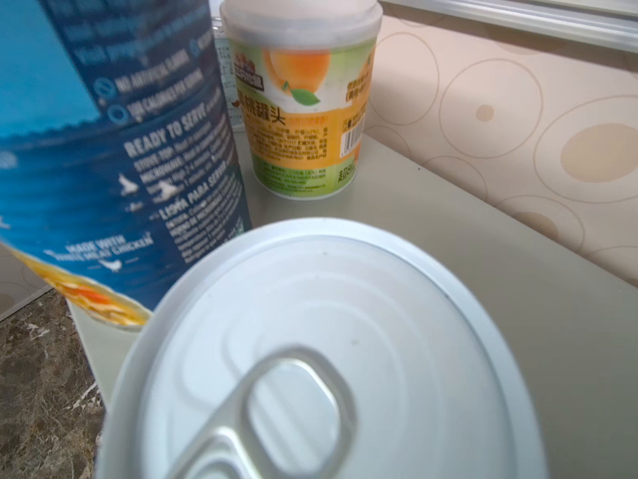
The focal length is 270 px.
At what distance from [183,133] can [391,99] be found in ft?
1.19

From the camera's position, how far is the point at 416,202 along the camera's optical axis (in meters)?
0.17

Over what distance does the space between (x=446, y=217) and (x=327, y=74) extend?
0.335ft

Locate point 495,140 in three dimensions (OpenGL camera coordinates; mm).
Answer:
(208, 109, -316)

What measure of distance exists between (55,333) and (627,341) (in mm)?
693

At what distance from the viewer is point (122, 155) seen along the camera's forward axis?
6.3 cm

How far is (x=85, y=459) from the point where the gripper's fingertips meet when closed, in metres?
0.47

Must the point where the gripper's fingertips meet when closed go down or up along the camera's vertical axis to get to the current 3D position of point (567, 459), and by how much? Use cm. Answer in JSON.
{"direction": "down", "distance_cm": 2.2}

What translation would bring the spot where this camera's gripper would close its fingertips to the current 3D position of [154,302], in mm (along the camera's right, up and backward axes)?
(-59, 28, -4)

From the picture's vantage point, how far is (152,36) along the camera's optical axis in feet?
0.18

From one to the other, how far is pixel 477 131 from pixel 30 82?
0.38 metres

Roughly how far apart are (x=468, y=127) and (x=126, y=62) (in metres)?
0.36

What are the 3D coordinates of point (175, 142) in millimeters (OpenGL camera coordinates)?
(-38, 24, -71)

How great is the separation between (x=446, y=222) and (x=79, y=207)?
0.537 feet

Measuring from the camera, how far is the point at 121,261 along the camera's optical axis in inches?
3.19

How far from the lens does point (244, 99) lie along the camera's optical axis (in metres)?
0.13

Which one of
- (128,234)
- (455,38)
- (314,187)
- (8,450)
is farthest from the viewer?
(8,450)

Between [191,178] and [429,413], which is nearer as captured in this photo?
[429,413]

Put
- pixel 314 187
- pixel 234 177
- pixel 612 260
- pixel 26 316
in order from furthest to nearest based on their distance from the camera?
pixel 26 316 > pixel 612 260 > pixel 314 187 > pixel 234 177

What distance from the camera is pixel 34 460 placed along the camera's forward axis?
1.180 ft

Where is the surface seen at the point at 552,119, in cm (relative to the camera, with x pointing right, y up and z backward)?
(23.7, 11.4, -27.1)

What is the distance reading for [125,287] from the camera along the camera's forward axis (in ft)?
0.29

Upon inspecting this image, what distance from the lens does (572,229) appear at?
12.49 inches

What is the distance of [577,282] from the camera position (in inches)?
5.42

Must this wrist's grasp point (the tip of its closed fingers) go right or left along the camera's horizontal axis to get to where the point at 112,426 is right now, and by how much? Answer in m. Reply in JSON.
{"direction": "left", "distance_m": 0.037}

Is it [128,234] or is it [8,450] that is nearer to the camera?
[128,234]

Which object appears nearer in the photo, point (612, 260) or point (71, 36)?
point (71, 36)
